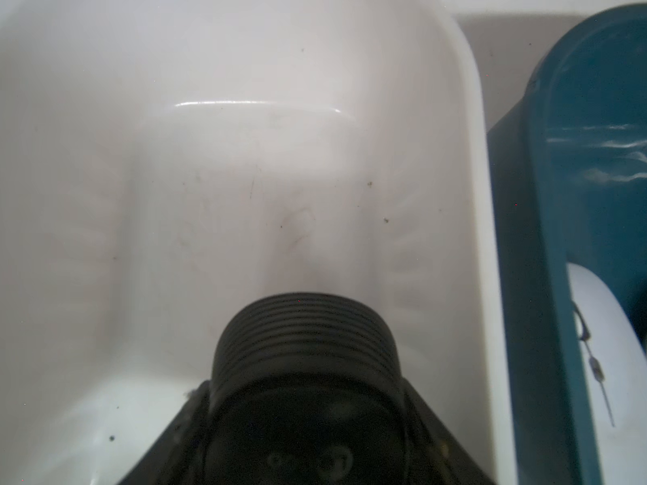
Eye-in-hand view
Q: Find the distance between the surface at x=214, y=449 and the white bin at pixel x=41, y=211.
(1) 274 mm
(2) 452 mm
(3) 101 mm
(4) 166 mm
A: (3)
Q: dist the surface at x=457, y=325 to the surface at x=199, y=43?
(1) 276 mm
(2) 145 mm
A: (2)
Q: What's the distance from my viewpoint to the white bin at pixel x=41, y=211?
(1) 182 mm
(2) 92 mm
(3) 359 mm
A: (2)
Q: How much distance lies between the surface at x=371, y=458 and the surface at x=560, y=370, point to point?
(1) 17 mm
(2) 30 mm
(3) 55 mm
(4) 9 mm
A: (3)
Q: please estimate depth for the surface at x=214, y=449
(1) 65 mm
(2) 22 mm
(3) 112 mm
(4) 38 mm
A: (1)
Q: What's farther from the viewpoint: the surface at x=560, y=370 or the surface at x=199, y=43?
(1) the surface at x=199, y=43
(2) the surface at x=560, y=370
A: (1)
